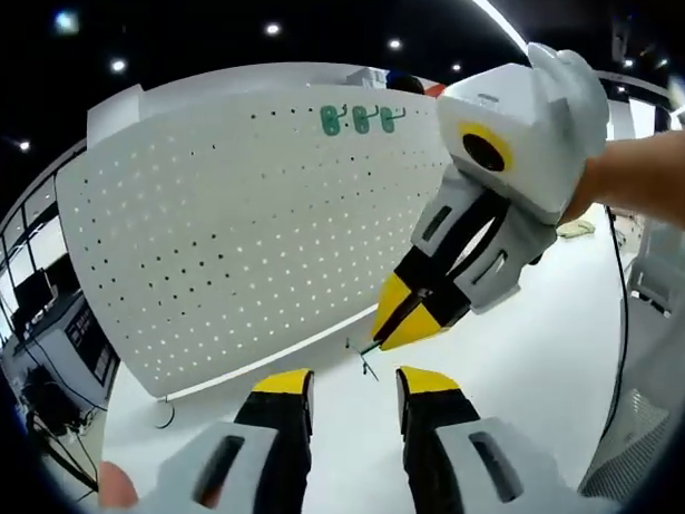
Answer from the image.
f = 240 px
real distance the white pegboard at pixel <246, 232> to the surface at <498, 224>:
25.8 cm
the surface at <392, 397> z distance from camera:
23.7 cm
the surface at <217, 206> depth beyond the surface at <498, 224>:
13.0 cm
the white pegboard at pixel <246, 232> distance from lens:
26.9 cm
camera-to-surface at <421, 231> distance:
14.4 cm
